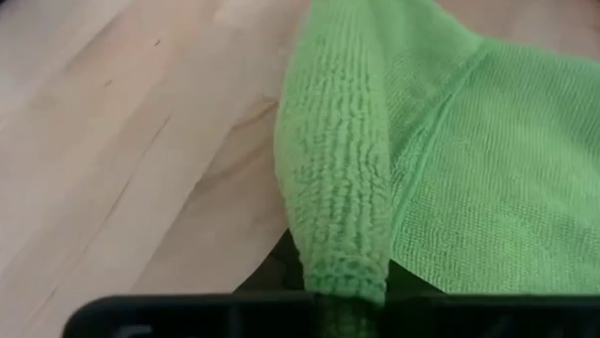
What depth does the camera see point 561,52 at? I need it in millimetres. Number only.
204
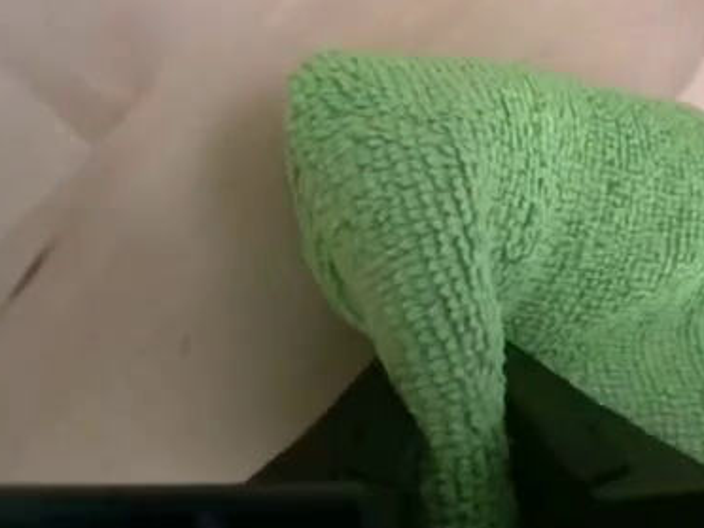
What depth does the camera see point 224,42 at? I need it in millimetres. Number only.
96
